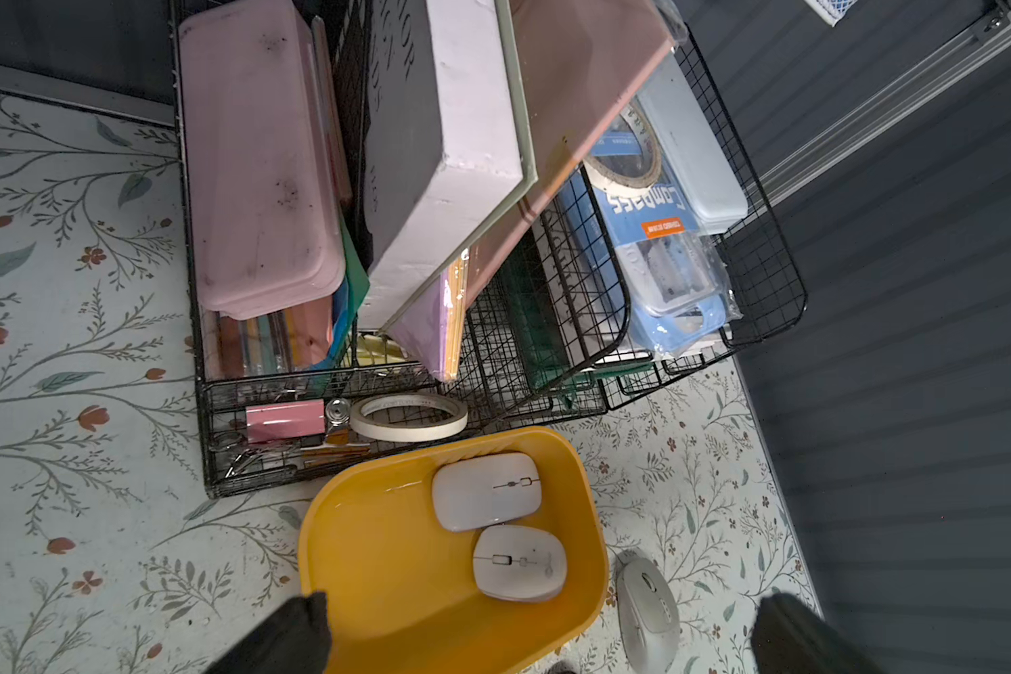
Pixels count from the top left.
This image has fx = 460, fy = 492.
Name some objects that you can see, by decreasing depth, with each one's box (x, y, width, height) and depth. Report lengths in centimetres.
- white computer mouse: [432, 452, 109, 80]; 40.3 cm
- white computer mouse: [473, 525, 94, 77]; 39.5 cm
- white box: [637, 55, 111, 180]; 36.8 cm
- white tape roll: [350, 393, 118, 50]; 33.0 cm
- blue plastic package: [559, 172, 169, 185]; 29.0 cm
- white tape roll: [583, 100, 79, 99]; 28.6 cm

